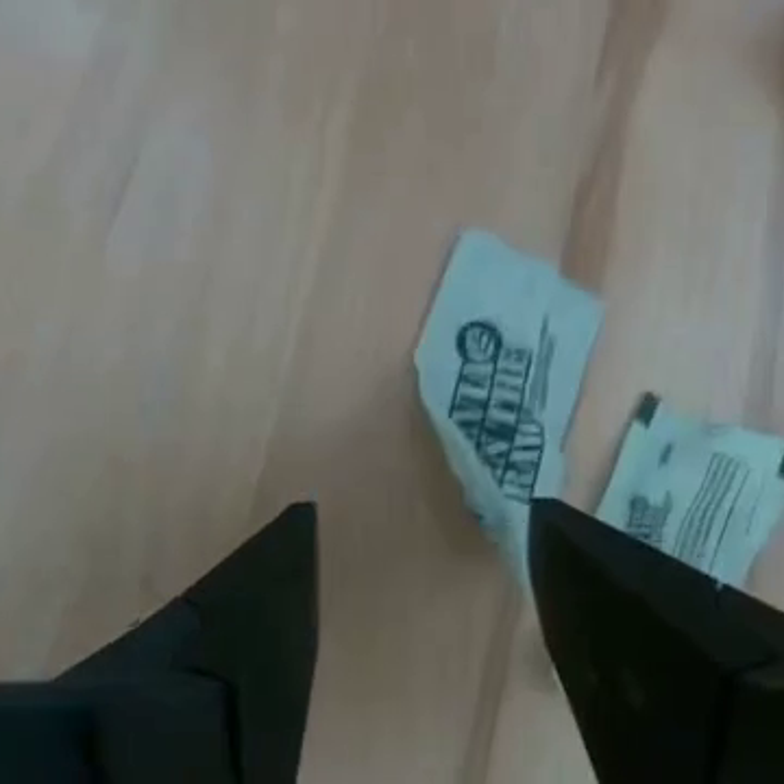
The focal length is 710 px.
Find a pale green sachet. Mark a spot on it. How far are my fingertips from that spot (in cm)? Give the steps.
Where the fingertips would meet: pixel (419, 522), depth ≈ 11.0 cm
Pale green sachet: pixel (693, 499), depth ≈ 13.2 cm
Ahead = object depth − fingertip depth = 13.2 − 11.0 = 2.2 cm
Right of the fingertips ≈ 5.4 cm
Down from the fingertips ≈ 0.0 cm
Distance = √(ahead² + right² + down²) = √(2.2² + 5.4² + 0.0²) = 5.8 cm
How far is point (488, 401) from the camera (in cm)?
12.6
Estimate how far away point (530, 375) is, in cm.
12.9
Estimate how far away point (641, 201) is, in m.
0.143
